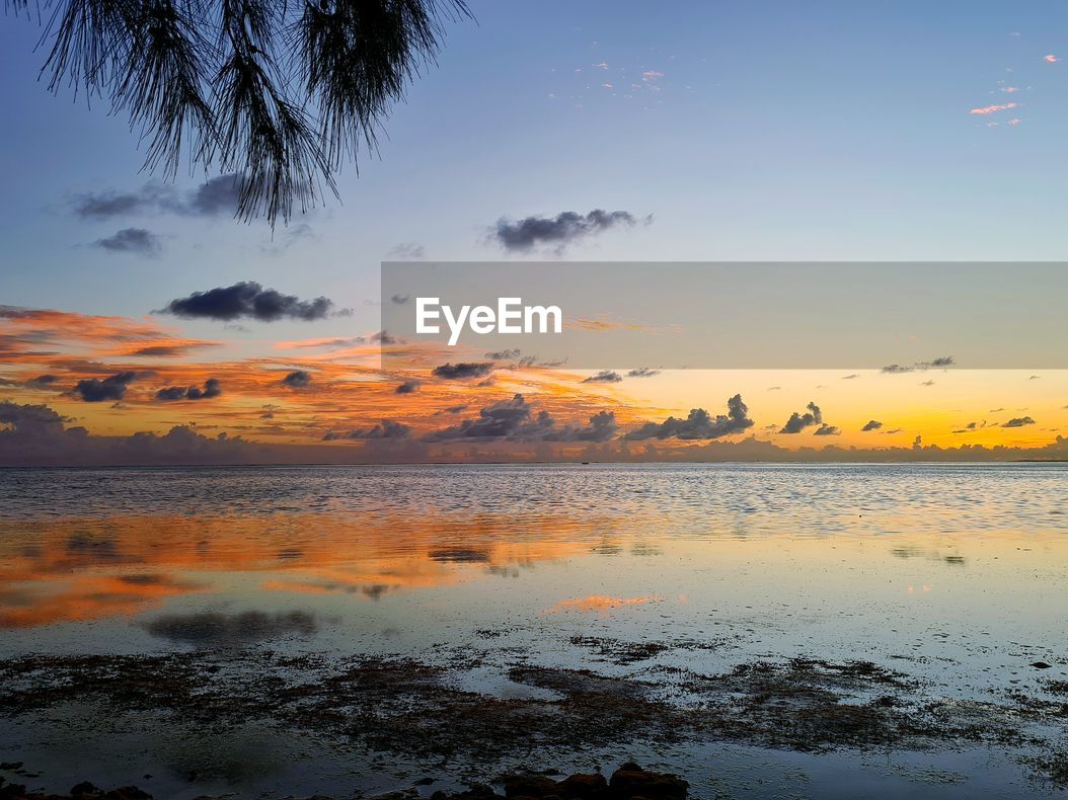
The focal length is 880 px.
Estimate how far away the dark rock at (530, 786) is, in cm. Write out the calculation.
Opposite edges: (503, 788), (556, 788)
Real size ≈ 29.0 cm
Size in pixels = 556 - 503 = 53 px
Depth = focal length * real size / size in pixels = 880 * 29.0 / 53 = 481.5 cm
